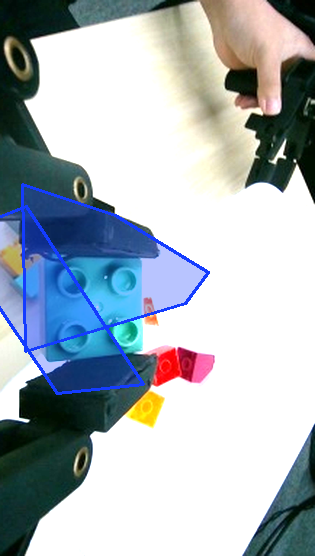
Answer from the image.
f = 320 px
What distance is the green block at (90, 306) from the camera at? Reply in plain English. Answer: The green block at (90, 306) sits 10.0 cm from the camera.
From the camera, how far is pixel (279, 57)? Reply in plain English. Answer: Seen from the camera, pixel (279, 57) lies at a depth of 30.5 cm.
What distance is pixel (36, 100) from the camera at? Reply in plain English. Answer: The range from the camera to pixel (36, 100) is 29.2 cm.
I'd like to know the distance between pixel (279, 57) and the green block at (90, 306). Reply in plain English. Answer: Taking depth into account, pixel (279, 57) and the green block at (90, 306) are 33.4 cm apart.
